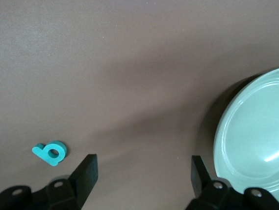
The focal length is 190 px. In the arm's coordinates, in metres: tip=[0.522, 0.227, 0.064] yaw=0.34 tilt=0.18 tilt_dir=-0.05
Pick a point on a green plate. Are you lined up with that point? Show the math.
Green plate: at (255, 146)
Spot straight below the gripper: (139, 131)
Offset right in the picture ≈ 0.159 m
Offset up in the picture ≈ -0.034 m
Picture right, in the arm's axes = (cos(yaw), sin(yaw)) = (cos(0.34), sin(0.34)) = (0.943, 0.333)
Picture up, in the arm's axes = (-sin(yaw), cos(yaw)) = (-0.333, 0.943)
Move = offset right × picture right + offset up × picture up = 0.159 × (0.943, 0.333) + (-0.034) × (-0.333, 0.943) = (0.161, 0.021) m
Target = tip + move = (0.522, 0.227) + (0.161, 0.021) = (0.683, 0.248) m
Length of the move = √(0.161² + 0.021²) = 0.162 m
Lined up (within 0.02 m)? 0.162 ≥ 0.02, so no
